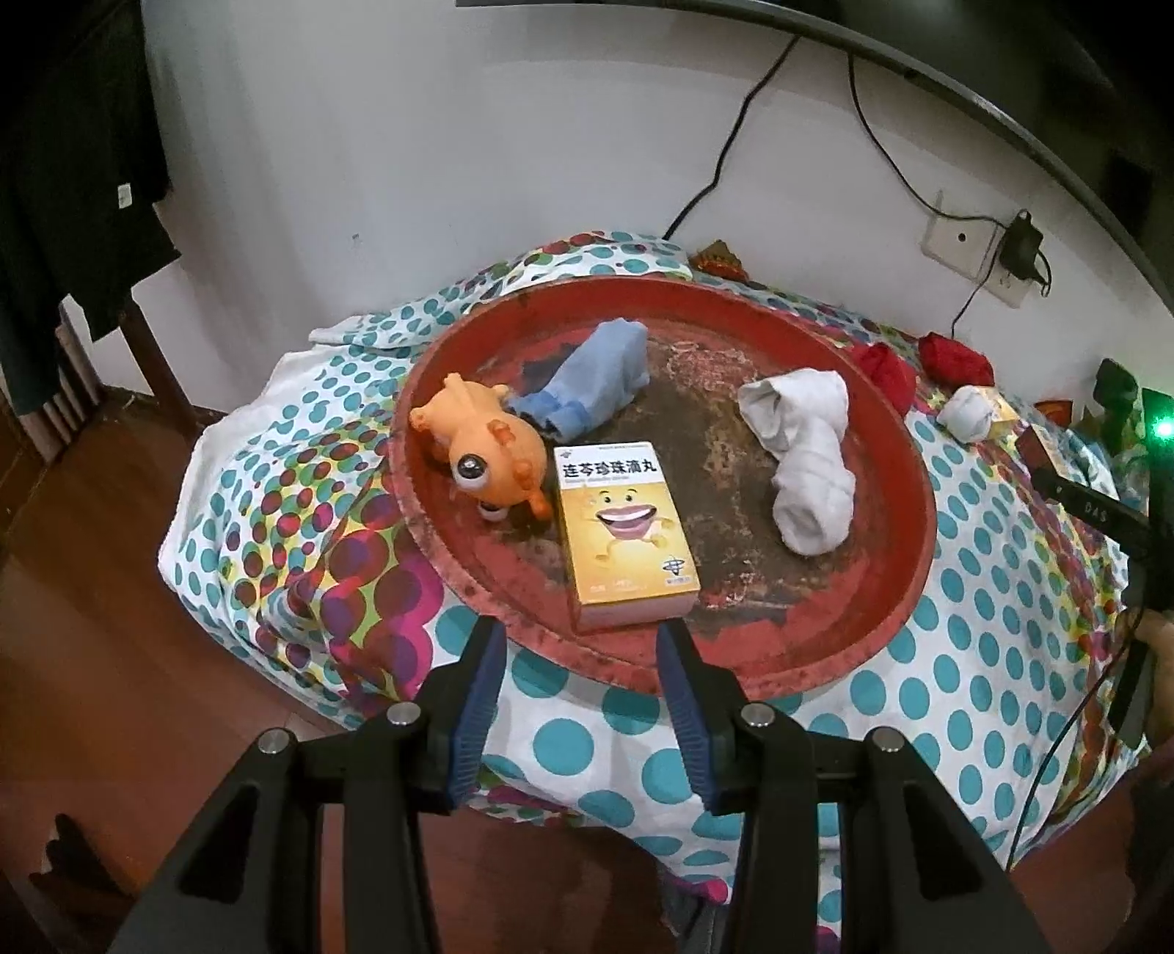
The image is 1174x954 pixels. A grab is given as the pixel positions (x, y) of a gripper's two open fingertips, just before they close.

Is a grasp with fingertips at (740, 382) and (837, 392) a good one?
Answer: No

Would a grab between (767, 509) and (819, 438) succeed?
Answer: No

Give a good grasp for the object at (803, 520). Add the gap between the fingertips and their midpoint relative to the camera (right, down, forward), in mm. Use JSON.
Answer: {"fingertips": [[745, 431], [852, 437]], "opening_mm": 85, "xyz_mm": [141, -46, 258]}

